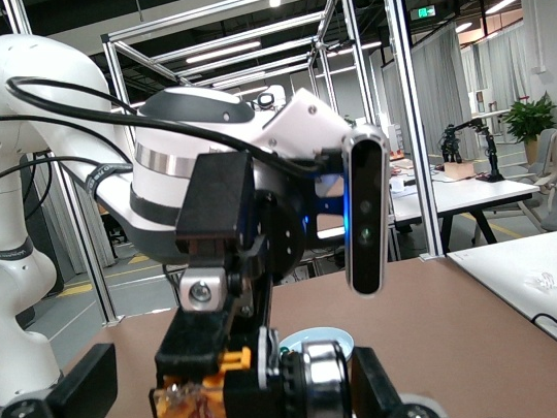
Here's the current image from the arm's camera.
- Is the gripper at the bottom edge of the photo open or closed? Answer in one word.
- Open
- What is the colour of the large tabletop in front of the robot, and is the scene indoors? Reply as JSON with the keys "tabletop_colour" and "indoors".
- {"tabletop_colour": "brown", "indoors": true}
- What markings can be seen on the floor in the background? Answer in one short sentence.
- The grey floor has yellow line markings on it.
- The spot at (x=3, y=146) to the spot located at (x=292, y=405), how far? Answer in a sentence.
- In the real scene, the spot at (x=3, y=146) and the spot located at (x=292, y=405) are separated by 56.1 centimetres, point to point.
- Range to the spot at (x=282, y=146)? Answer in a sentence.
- The distance from the camera to the spot at (x=282, y=146) is 24.1 centimetres.
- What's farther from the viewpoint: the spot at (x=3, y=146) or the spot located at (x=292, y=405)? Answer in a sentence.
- Comparing the spot at (x=3, y=146) with the spot located at (x=292, y=405), the object at greater depth is the spot at (x=3, y=146).
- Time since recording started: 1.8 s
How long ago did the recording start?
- 1.8 seconds ago
